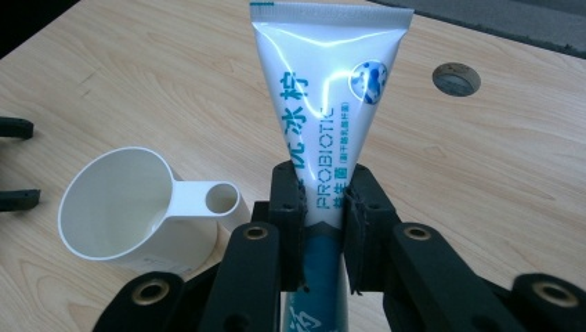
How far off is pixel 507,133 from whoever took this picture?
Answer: It's 0.289 meters away.
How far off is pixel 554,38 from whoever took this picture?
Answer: It's 1.115 meters away.
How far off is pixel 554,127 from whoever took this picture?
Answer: It's 0.288 meters away.
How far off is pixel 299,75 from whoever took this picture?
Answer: It's 0.081 meters away.
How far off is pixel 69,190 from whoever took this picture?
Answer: It's 0.193 meters away.
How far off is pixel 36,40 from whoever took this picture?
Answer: It's 0.430 meters away.
